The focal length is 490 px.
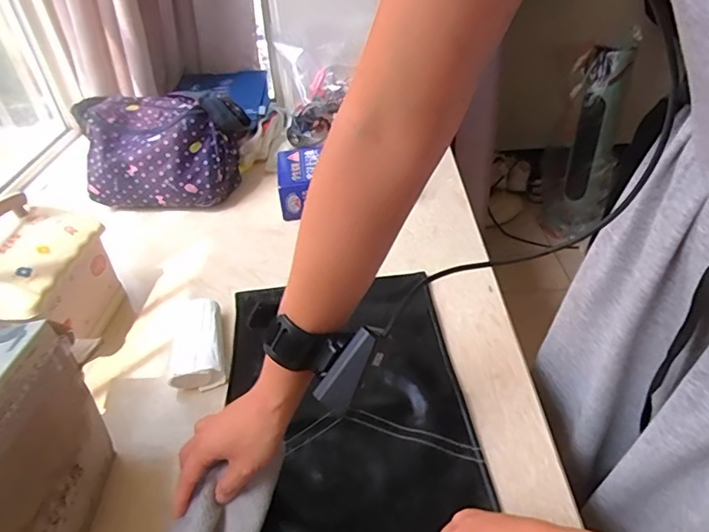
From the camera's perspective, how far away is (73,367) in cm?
43.4

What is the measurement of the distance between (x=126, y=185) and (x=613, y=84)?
4.628 ft

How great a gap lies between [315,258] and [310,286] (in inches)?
0.84

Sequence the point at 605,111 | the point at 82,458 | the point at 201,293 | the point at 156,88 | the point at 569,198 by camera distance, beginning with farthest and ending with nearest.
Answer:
the point at 569,198
the point at 605,111
the point at 156,88
the point at 201,293
the point at 82,458

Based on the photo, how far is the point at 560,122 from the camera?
184.0cm

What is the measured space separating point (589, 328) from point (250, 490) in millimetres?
379

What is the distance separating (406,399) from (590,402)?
0.624ft

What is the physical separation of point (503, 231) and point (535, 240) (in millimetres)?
127

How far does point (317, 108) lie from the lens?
3.367ft

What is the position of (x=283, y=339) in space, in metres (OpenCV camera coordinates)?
(-0.053, 0.055, 0.367)

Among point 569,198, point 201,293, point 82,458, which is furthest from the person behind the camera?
point 569,198

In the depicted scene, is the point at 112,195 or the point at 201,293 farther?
the point at 112,195

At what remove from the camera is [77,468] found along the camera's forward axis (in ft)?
1.42

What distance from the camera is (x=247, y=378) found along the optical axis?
60.0 cm

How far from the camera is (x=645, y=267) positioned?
1.274 feet

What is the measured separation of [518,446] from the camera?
507 millimetres

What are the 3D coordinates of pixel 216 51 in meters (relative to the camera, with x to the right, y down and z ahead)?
(-0.325, -0.504, 1.159)

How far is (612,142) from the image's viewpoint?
5.405ft

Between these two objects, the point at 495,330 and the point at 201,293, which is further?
the point at 201,293

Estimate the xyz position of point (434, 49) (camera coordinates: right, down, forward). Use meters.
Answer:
(0.039, -0.107, 0.244)

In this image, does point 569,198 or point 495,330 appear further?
point 569,198

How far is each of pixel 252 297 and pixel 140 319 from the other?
0.524 feet

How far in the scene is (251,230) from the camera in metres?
0.87
